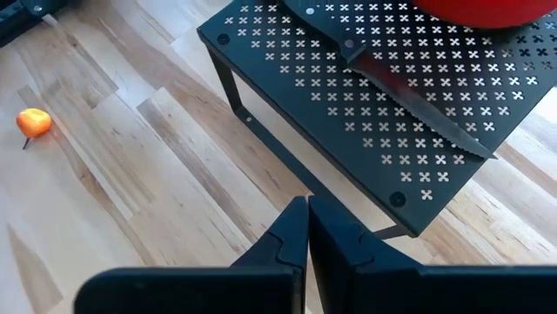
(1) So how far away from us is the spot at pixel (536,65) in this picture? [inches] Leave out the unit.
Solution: 7.6
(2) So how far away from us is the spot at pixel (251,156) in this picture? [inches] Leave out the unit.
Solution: 13.0
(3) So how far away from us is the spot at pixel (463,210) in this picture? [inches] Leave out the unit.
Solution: 11.8
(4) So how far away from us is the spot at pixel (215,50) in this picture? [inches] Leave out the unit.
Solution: 8.6
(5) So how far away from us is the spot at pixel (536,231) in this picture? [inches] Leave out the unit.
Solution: 11.4
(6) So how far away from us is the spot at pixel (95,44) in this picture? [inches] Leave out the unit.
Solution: 15.6
